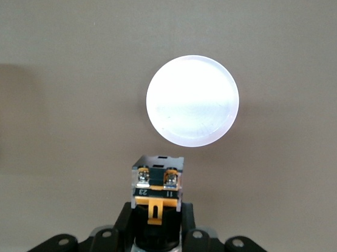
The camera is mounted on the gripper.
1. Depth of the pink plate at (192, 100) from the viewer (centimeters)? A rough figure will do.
48 cm
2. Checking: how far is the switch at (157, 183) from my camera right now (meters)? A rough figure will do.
0.13 m
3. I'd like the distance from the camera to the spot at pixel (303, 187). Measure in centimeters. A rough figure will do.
51 cm
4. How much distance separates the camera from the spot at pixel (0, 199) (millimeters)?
590 mm
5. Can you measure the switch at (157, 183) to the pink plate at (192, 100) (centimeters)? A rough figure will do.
36 cm
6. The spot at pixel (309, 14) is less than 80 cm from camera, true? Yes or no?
yes
